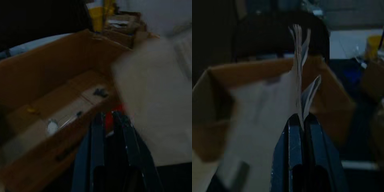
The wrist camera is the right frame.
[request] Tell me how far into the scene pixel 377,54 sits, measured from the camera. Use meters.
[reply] 1.086 meters.
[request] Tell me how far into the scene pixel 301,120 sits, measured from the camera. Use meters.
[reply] 0.085 meters.
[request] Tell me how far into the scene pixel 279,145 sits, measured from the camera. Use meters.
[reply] 0.073 meters.
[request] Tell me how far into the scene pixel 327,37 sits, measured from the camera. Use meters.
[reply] 0.723 meters.
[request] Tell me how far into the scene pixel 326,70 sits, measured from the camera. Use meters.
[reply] 0.566 meters.
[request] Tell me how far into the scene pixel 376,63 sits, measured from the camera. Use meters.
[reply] 1.069 meters.
